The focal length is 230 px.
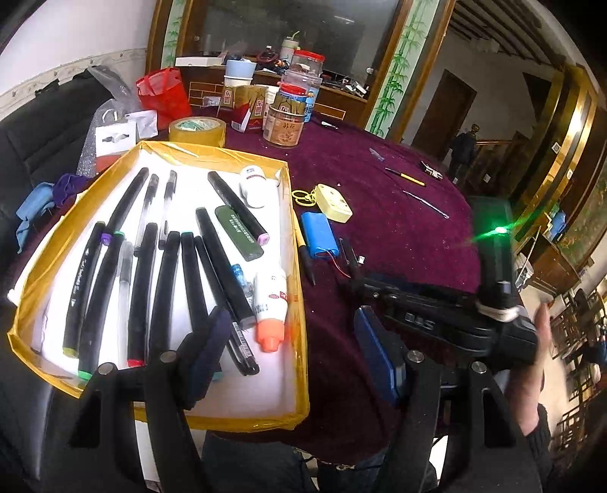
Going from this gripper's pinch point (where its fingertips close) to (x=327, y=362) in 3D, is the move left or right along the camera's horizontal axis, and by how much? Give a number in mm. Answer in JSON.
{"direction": "right", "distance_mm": 30}

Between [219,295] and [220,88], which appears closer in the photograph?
[219,295]

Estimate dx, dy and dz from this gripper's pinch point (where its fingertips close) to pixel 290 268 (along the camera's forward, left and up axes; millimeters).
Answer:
(61, 1, 19)

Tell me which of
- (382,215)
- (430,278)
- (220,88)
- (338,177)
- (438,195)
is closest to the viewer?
(430,278)

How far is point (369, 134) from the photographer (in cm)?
72.8

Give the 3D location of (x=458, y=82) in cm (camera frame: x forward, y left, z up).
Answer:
(287.0, -334.1, 335.7)

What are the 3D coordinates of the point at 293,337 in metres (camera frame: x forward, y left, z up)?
(0.151, 0.000, -0.060)

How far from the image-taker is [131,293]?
0.513 feet

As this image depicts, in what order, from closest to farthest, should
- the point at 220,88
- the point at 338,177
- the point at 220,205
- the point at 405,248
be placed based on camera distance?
the point at 220,205
the point at 405,248
the point at 338,177
the point at 220,88

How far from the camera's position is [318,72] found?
48.4 cm

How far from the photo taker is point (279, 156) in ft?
1.389

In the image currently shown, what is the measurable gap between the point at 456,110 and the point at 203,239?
216.51 inches

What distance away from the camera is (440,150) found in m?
3.962

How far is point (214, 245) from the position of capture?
20.9 cm

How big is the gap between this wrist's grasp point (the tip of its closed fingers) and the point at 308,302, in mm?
90

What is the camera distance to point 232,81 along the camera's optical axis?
41.7cm

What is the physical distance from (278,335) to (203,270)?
0.289 ft

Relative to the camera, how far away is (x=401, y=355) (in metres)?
0.074

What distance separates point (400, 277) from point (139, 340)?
28.8 centimetres

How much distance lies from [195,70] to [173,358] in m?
1.507

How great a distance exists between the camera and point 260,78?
1.032 metres

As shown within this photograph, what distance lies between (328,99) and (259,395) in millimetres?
1366

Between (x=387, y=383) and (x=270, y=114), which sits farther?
(x=270, y=114)

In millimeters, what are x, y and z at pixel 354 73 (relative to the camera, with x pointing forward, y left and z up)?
(1096, -380, 1075)

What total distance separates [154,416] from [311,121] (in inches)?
30.45

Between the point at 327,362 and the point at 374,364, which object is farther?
the point at 327,362

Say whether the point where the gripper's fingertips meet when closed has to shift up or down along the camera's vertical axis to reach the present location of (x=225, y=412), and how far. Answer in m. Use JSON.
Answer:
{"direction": "down", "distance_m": 0.074}
